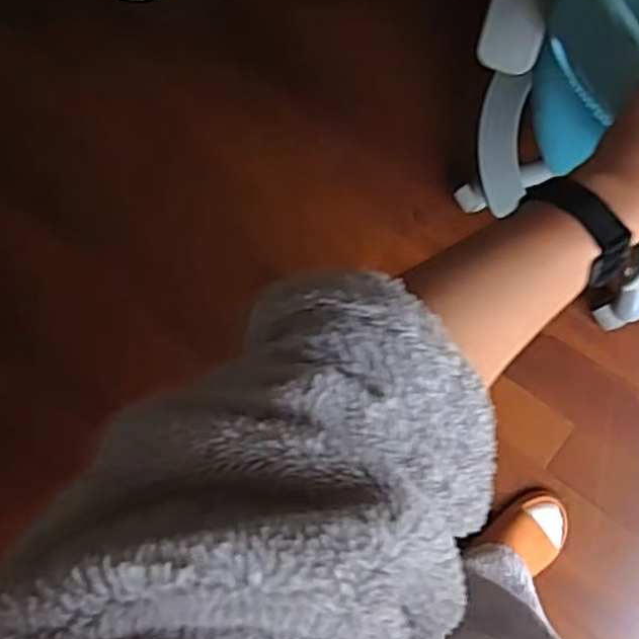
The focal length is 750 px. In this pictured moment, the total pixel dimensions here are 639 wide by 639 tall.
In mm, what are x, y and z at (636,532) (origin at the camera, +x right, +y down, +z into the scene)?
(536, 357, 1282)

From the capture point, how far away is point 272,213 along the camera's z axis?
1.360m

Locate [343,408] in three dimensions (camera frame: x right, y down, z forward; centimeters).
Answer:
(0.9, 3.2, 27.2)

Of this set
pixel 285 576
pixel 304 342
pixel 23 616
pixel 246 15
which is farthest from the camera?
pixel 246 15

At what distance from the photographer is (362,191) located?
132.7cm

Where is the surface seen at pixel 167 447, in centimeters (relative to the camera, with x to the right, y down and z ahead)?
(-4.9, 4.0, 24.5)

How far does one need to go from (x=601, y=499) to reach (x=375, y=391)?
112.4cm

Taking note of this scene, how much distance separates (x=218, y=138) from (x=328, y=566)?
1245 mm

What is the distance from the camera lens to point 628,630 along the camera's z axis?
1289 mm

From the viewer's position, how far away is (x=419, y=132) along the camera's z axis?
1317 millimetres

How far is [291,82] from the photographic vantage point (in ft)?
4.395

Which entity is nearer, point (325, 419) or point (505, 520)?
point (325, 419)

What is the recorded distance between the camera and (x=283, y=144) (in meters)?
1.348

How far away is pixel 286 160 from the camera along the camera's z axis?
1.351 m

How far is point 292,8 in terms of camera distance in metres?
1.318

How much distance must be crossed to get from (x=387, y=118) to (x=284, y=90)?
19.7 centimetres

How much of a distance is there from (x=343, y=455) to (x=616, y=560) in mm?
1206

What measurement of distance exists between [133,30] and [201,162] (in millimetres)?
266

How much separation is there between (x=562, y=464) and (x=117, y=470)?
1.147m

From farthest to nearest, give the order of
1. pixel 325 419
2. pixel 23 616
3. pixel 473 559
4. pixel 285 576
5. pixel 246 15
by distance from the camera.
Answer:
pixel 246 15, pixel 473 559, pixel 325 419, pixel 285 576, pixel 23 616

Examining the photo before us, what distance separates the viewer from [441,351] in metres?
0.302

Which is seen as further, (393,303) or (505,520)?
(505,520)

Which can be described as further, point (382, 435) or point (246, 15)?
point (246, 15)
